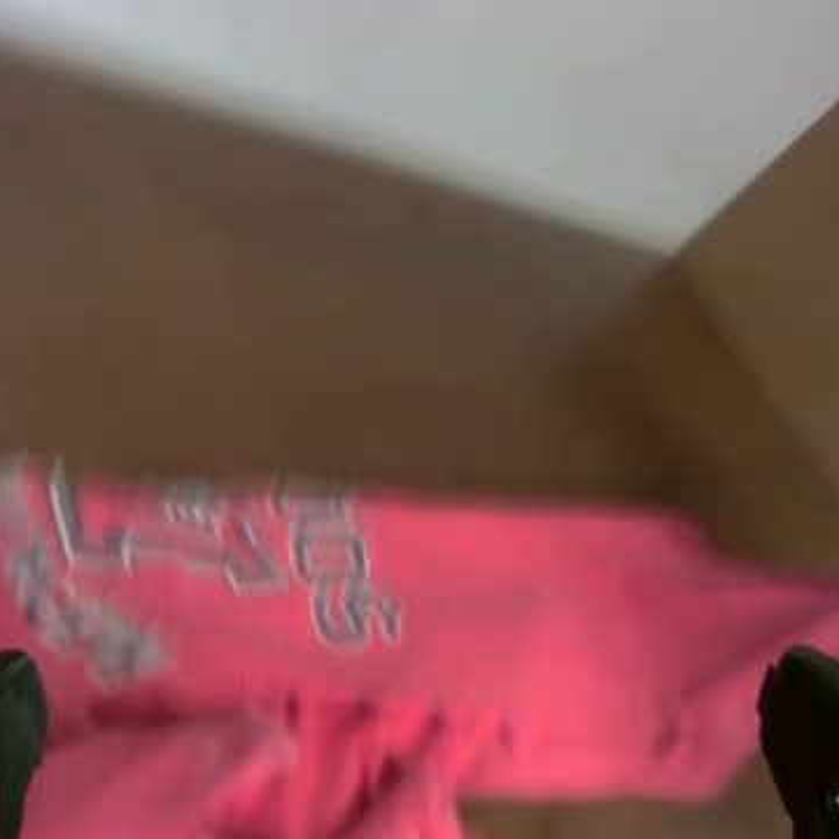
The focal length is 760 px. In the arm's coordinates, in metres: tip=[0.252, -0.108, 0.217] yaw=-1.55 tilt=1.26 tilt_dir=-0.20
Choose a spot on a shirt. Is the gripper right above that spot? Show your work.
Shirt: pixel (471, 609)
Spot straight below the gripper: below the picture
Error right in the picture ≈ 0.192 m
Error up in the picture ≈ 0.164 m
Picture right, in the arm's axes = (cos(yaw), sin(yaw)) = (cos(-1.55), sin(-1.55)) = (0.021, -1.000)
Picture up, in the arm's axes = (-sin(yaw), cos(yaw)) = (1.000, 0.021)
Move = error right × picture right + error up × picture up = 0.192 × (0.021, -1.000) + 0.164 × (1.000, 0.021) = (0.168, -0.189) m
New position = tip + move = (0.252, -0.108) + (0.168, -0.189) = (0.420, -0.297) m
Length of the move = √(0.168² + (-0.189)²) = 0.253 m
Lined up (within 0.02 m)? 0.253 ≥ 0.02, so no
